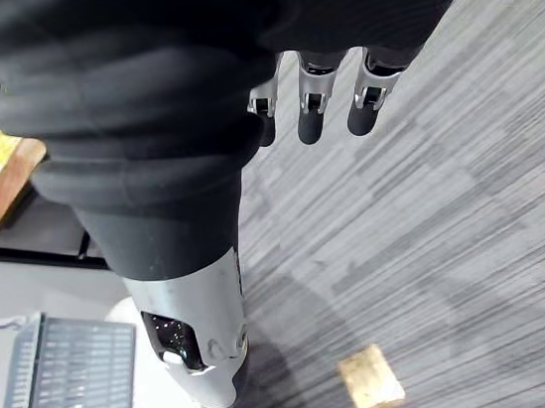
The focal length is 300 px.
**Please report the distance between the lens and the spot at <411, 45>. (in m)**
Approximately 0.085 metres.

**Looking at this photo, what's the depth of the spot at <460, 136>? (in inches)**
About 24.7 inches.

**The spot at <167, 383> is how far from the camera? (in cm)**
53.0 centimetres or so.

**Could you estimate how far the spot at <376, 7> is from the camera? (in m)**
It's about 0.065 metres away.

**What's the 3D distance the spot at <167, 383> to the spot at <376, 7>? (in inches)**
approx 24.7 inches

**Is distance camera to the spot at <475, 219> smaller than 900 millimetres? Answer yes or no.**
Yes.

